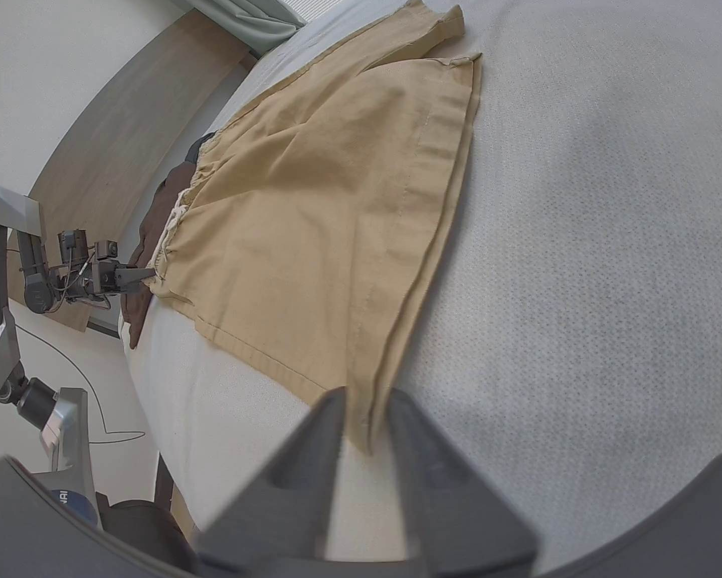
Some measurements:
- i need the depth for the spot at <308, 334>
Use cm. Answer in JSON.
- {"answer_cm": 14.1}
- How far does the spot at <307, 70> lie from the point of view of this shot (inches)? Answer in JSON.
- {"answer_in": 12.9}
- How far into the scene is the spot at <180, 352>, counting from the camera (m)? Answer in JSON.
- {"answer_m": 0.264}
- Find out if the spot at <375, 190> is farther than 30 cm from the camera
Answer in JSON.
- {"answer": false}
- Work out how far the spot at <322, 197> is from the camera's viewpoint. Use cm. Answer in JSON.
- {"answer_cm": 17.1}
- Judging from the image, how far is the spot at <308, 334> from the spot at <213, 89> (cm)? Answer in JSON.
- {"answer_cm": 133.0}
